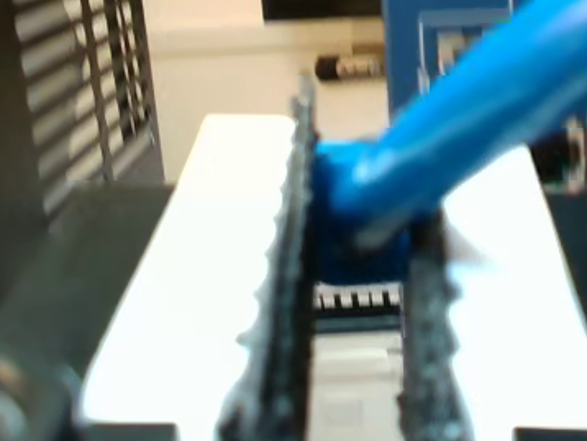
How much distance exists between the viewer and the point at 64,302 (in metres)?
0.080

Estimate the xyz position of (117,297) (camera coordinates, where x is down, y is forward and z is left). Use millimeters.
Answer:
(6, 80, 14)

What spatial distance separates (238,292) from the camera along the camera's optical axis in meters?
0.080

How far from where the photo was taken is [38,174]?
42.6cm

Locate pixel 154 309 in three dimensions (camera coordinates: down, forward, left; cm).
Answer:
(0.7, 7.8, 1.0)

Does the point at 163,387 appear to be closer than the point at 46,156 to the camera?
Yes

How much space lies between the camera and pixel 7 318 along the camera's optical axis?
0.255 ft

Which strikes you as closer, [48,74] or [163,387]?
[163,387]

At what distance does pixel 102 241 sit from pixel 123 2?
48.9 centimetres

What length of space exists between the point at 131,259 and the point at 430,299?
0.98 inches

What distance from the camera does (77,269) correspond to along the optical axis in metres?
0.083

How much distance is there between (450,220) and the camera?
89 millimetres

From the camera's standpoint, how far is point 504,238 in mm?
86

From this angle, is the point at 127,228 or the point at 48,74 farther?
the point at 48,74

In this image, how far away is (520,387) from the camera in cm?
6.9

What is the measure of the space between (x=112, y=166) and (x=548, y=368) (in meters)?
0.463

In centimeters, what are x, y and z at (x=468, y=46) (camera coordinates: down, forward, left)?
(-3.0, 17.2, -3.1)

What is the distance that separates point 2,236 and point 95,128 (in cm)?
12.1

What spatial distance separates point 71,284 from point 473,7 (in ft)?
0.356

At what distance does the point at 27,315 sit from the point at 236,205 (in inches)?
0.84

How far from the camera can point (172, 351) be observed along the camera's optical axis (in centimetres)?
7.4
